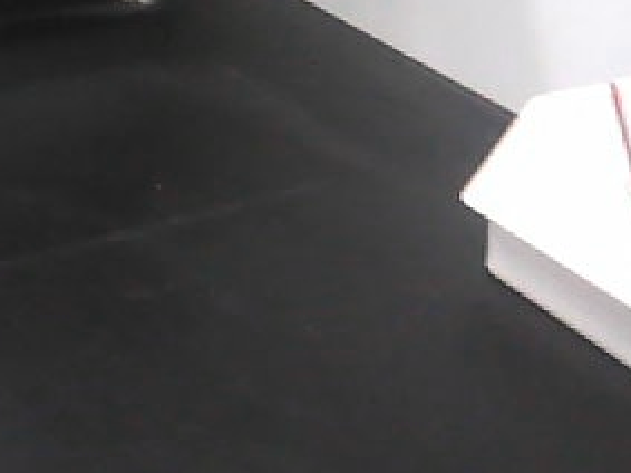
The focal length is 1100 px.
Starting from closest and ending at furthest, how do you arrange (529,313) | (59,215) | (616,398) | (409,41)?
(616,398) → (529,313) → (59,215) → (409,41)

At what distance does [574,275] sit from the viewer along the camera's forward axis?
2.196 ft

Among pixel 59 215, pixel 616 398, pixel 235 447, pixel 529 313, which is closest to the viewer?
pixel 235 447

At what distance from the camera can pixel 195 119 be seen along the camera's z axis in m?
0.949

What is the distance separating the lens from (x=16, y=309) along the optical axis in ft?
2.238

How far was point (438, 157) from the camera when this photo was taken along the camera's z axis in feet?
3.012

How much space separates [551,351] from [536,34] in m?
0.342

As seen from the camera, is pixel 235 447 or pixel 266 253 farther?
pixel 266 253

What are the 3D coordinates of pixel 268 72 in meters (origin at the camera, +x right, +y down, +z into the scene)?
(-0.043, -0.151, 1.034)

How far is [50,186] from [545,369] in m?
0.394

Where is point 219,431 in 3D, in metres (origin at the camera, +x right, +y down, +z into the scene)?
(-0.052, 0.106, 0.594)

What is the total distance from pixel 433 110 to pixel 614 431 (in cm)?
41.9

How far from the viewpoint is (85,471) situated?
557mm

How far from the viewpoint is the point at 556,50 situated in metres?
0.912

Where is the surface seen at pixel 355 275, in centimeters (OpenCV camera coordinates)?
(2.8, 2.7, 75.3)

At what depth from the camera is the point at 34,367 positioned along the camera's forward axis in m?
0.632

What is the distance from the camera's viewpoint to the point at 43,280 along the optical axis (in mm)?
713

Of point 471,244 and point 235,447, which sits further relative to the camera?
point 471,244

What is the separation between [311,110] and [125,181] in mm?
207

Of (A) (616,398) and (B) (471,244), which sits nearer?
(A) (616,398)

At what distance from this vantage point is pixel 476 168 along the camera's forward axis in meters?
0.891

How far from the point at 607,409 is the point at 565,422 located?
0.102 feet
